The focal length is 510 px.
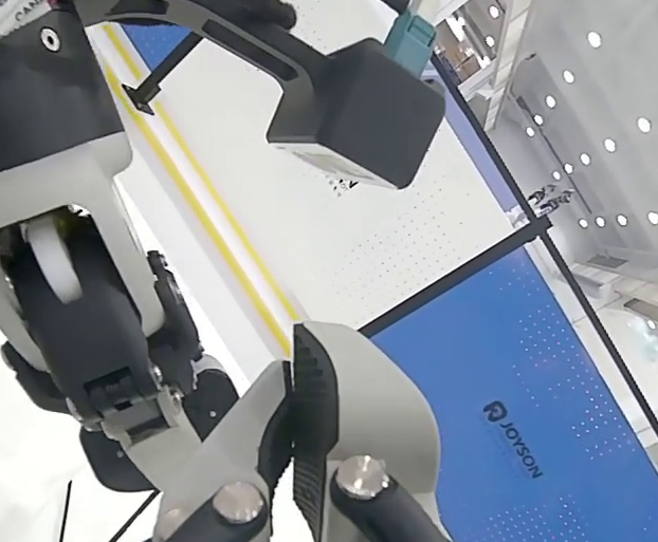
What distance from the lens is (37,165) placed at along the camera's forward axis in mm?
117

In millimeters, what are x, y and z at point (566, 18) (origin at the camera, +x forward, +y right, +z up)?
(4994, 2174, 2318)

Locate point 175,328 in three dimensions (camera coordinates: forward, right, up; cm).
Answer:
(14.9, -4.5, -1.7)

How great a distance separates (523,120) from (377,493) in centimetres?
598.7

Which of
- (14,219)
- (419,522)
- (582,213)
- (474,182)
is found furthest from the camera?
(582,213)

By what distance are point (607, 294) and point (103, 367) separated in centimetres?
576.2

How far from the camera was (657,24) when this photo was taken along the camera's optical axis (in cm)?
415.0

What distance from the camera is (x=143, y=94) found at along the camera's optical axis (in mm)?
1587

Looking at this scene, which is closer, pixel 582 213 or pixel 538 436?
pixel 538 436

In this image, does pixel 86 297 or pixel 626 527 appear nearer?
pixel 86 297

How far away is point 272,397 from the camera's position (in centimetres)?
10.7

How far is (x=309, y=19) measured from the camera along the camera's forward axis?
1.515 meters

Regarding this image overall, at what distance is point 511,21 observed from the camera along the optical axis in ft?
15.688

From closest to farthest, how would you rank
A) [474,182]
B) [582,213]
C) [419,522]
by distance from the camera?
1. [419,522]
2. [474,182]
3. [582,213]

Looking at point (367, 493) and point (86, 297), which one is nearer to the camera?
point (367, 493)

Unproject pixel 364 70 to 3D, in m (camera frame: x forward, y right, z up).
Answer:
(0.154, 0.009, 0.057)

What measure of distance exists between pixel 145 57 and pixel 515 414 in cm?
154.8

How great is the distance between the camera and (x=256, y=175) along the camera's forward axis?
1590 mm

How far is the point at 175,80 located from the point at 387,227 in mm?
770

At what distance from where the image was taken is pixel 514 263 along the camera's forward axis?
150.6cm

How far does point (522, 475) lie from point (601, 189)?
4736mm

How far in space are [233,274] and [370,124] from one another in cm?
153.0

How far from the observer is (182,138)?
161.9 cm
